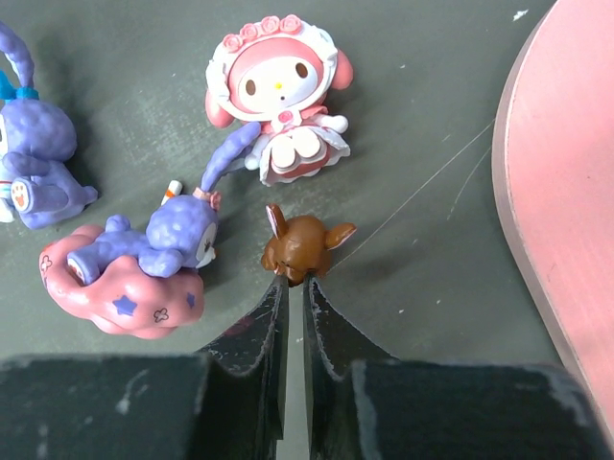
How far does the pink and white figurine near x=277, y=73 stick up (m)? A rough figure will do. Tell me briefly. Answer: It stands 0.04 metres high.
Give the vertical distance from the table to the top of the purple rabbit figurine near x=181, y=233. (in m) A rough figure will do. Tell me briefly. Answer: Its top is 0.05 metres up.
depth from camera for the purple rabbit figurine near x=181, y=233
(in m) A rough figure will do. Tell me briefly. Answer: 0.14 metres from the camera.
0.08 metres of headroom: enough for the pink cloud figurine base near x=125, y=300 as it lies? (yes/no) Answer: Yes
